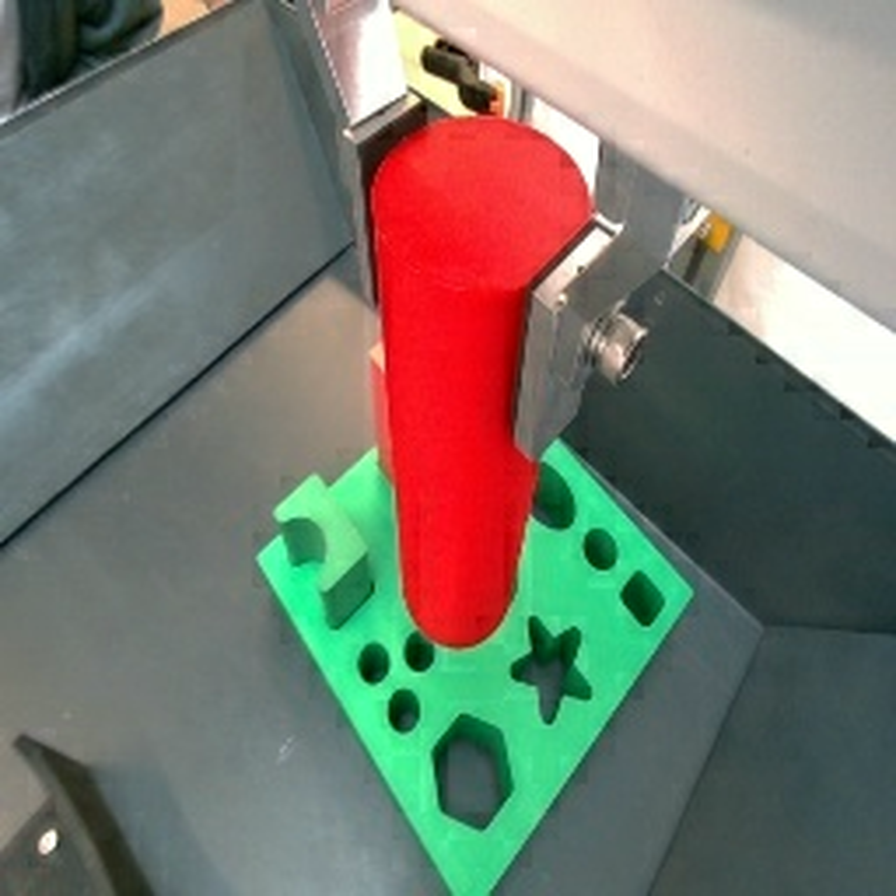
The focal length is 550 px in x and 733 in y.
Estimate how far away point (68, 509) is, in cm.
46.6
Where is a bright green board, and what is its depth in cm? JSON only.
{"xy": [593, 603], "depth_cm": 39.3}
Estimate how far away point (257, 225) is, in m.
0.555
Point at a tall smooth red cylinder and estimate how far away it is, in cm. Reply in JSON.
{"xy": [467, 211], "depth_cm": 12.2}
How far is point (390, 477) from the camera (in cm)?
42.3
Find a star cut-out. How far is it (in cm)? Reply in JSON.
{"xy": [547, 666], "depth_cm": 41.6}
